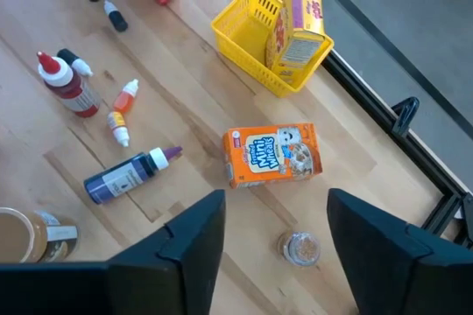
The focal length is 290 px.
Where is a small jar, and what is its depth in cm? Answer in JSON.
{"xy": [300, 248], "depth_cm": 33.6}
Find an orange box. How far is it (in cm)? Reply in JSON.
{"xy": [273, 157], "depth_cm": 37.3}
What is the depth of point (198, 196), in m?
0.382
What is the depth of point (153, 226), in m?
0.361
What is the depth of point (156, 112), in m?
0.399
